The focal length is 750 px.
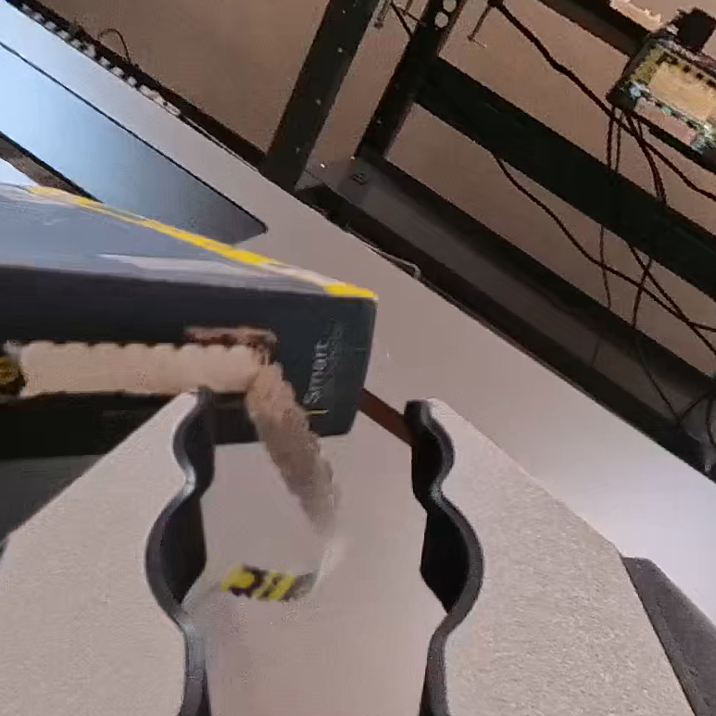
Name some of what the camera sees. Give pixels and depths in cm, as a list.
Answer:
- box (10, 315): 12.5 cm
- partly torn strip (299, 469): 17.0 cm
- table (636, 507): 40.2 cm
- dark mat (30, 103): 44.7 cm

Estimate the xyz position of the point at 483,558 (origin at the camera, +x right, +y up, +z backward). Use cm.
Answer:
(1.6, -2.7, -9.2)

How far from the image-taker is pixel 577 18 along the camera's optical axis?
135.1cm

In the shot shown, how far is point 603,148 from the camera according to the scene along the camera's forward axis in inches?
92.64

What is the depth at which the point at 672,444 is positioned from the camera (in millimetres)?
1738

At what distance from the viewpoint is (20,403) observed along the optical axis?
12.9 cm

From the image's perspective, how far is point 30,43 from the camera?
1.701 ft

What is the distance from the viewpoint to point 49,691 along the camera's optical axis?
0.069 meters

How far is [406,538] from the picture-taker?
287mm

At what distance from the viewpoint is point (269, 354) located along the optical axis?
0.165 metres
